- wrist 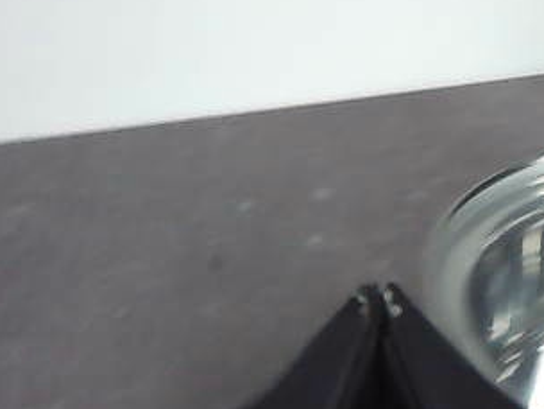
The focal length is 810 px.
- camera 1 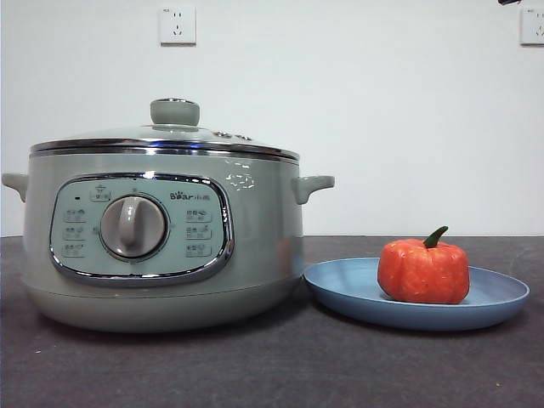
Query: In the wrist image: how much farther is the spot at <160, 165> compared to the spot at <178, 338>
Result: 21.2 centimeters
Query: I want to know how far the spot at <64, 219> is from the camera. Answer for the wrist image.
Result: 68.5 centimeters
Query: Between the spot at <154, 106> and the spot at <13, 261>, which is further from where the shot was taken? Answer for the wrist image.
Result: the spot at <154, 106>
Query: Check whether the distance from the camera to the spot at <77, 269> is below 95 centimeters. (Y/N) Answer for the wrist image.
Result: Y
